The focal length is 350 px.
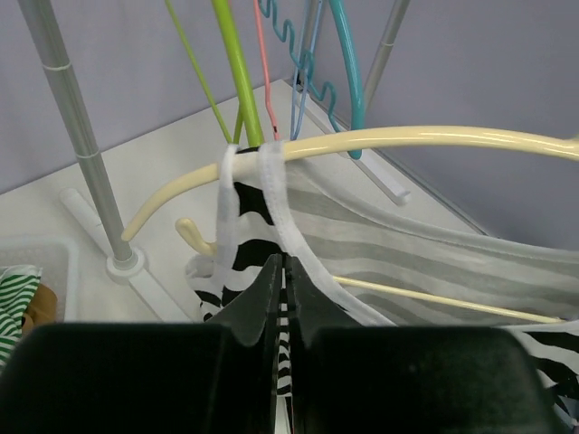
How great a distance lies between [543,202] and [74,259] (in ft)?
2.65

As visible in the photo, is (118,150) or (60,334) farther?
(118,150)

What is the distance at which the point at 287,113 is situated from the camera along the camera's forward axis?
84.7 cm

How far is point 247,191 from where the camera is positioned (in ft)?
0.60

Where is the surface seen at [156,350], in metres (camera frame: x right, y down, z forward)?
(-0.014, 0.013, 0.036)

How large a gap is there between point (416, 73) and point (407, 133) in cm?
67.7

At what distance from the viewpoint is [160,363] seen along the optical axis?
36 mm

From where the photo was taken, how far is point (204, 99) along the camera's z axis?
793 mm

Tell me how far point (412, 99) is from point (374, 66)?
0.632 feet

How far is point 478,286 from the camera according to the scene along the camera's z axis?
248mm

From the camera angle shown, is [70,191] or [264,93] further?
[264,93]

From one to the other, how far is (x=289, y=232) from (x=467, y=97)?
65.6cm

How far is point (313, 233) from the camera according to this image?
23.4cm

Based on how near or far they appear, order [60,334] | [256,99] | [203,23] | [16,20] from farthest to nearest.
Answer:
[256,99] > [203,23] > [16,20] > [60,334]

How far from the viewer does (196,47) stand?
0.69 meters

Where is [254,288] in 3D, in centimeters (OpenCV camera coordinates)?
(-1.1, 2.1, 10.8)

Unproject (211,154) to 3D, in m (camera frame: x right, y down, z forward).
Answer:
(-0.166, -0.138, 0.735)

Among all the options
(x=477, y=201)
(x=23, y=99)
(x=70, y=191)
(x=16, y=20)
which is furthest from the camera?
(x=477, y=201)

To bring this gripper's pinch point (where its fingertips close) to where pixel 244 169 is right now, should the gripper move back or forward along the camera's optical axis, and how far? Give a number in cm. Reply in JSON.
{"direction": "forward", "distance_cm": 2.4}

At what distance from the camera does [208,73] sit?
2.478 feet

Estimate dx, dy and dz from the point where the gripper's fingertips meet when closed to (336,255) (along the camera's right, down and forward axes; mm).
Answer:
(34, 6, 101)

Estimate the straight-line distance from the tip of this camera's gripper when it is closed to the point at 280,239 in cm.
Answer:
4.0

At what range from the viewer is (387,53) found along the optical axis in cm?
59.7

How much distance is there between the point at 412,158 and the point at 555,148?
2.385 ft

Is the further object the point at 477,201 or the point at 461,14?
the point at 477,201

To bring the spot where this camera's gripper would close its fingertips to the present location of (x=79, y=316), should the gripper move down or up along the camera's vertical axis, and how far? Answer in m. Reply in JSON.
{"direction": "down", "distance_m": 0.121}

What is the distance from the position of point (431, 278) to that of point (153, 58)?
0.62 metres
